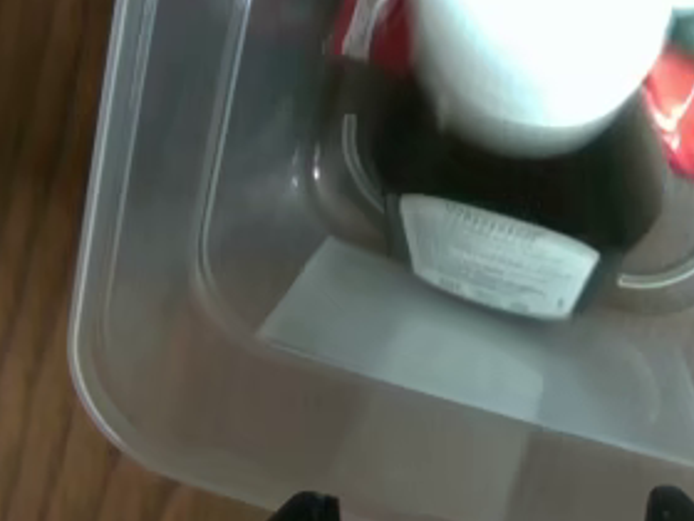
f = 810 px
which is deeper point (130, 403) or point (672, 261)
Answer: The more distant is point (672, 261).
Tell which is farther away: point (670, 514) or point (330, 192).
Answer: Point (330, 192).
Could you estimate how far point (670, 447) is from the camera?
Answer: It's roughly 20.4 cm from the lens.
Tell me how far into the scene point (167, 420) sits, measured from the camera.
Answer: I'd say 12.3 cm.
